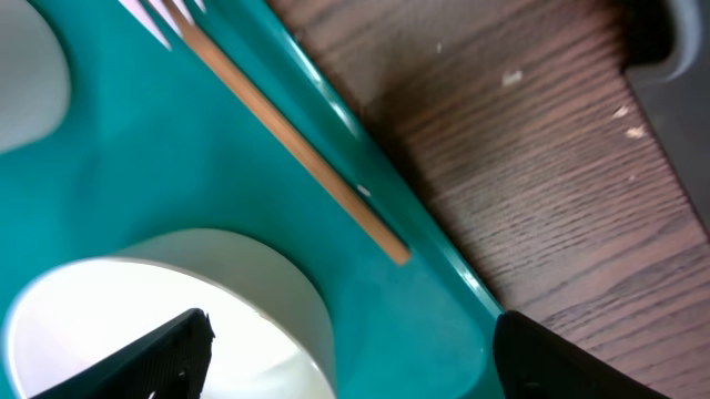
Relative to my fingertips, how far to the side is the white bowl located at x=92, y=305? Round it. left 0.10 metres
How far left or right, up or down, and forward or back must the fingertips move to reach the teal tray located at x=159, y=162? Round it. left 0.08 metres, up 0.03 metres, forward 0.06 metres
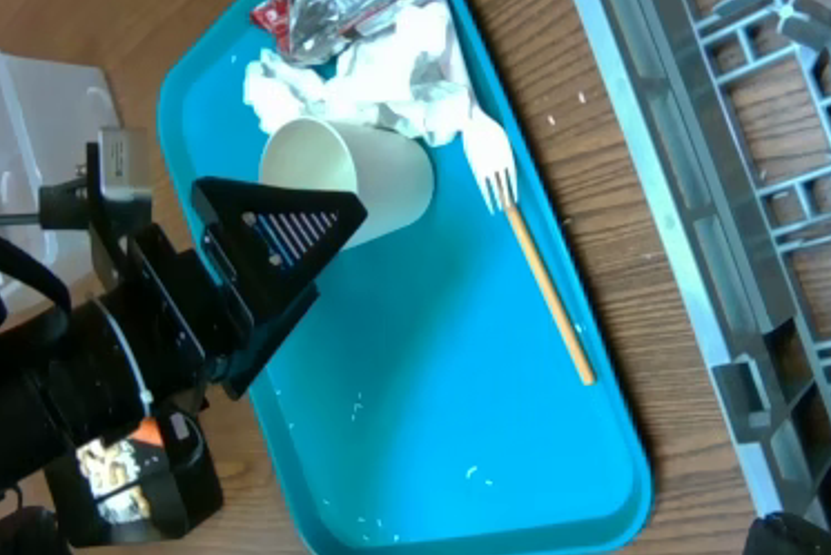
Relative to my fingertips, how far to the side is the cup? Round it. left 0.05 metres
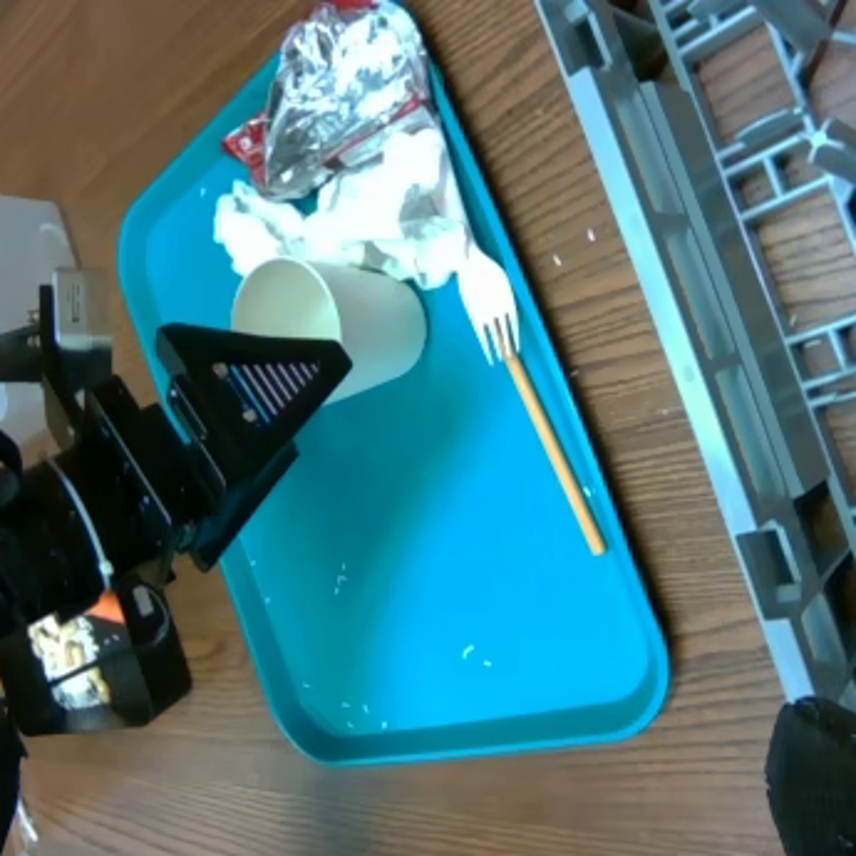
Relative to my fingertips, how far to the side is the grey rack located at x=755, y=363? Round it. right 0.13 metres
